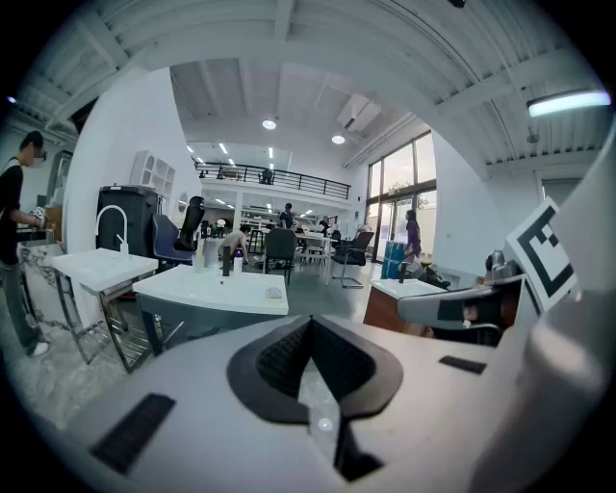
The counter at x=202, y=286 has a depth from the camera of 0.59 m.
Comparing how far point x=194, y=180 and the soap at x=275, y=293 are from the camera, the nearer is the soap at x=275, y=293.
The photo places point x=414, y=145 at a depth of 3.44 m.
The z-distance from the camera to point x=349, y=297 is 1.91 m.
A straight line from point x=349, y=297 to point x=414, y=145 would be 5.02 m long.
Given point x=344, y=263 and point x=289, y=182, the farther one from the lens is point x=289, y=182.
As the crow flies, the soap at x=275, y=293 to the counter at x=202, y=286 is 0.36 m.
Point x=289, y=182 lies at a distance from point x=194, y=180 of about 3.59 m.
